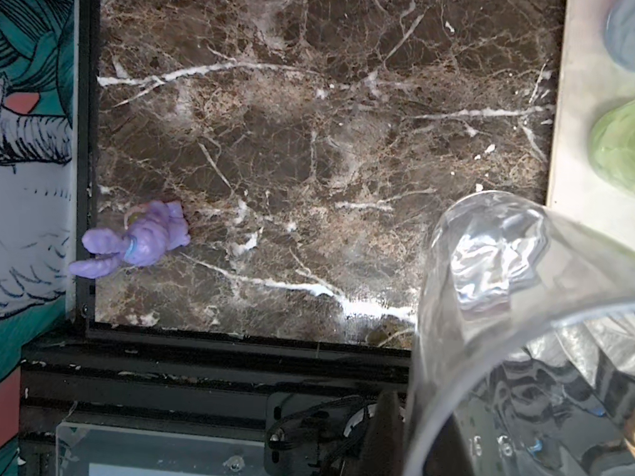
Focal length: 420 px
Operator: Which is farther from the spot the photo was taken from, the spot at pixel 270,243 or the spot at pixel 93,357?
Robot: The spot at pixel 93,357.
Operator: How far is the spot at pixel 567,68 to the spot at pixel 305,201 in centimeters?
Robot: About 23.1 cm.
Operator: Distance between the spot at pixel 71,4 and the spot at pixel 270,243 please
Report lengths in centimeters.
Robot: About 28.1 cm.
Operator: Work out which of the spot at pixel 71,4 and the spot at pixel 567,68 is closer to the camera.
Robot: The spot at pixel 567,68.
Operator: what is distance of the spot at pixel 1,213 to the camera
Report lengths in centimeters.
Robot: About 39.9 cm.
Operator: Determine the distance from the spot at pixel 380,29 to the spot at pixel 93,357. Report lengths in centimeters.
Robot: About 35.8 cm.
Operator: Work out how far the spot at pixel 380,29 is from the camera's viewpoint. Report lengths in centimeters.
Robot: About 31.4 cm.
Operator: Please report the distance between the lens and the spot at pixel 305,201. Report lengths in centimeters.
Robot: About 35.6 cm.
